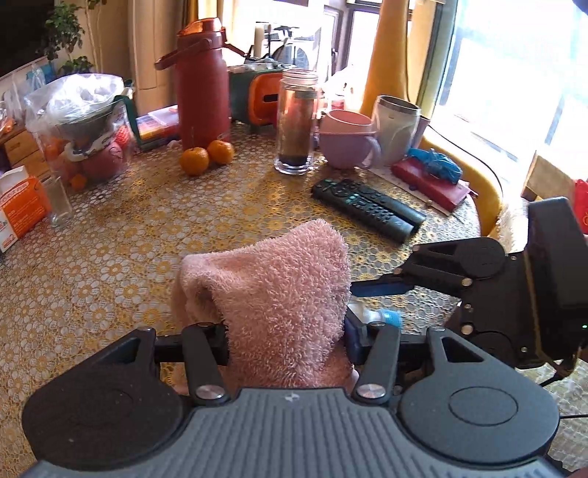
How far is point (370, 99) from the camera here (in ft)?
2.87

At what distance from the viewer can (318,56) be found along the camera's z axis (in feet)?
7.01

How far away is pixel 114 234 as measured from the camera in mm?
329

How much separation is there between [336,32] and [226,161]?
2625 millimetres

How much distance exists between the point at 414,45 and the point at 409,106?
2.211 feet

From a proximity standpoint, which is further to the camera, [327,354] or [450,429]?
[327,354]

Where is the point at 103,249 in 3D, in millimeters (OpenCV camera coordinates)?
(-251, 6, 307)

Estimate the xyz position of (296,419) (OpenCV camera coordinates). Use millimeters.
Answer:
(1, 37, 50)

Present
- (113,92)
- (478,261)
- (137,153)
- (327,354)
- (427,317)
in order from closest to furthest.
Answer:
1. (327,354)
2. (478,261)
3. (427,317)
4. (113,92)
5. (137,153)

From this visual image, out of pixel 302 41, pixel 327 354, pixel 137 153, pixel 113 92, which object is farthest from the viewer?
pixel 302 41

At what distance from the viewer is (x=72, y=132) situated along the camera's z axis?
318mm

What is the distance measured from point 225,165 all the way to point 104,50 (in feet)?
5.05

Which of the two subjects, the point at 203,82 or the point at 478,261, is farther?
the point at 203,82

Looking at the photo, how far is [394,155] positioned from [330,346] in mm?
472

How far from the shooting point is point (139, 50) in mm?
1133

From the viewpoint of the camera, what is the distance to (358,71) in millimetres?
2350

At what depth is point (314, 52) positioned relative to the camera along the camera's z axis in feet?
6.64

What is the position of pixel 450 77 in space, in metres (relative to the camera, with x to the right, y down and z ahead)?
(1.496, -1.570, 1.904)

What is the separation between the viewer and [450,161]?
47.2 centimetres

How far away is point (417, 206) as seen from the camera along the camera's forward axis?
1.426 ft

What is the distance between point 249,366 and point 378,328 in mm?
53

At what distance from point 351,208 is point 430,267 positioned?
19.0 centimetres
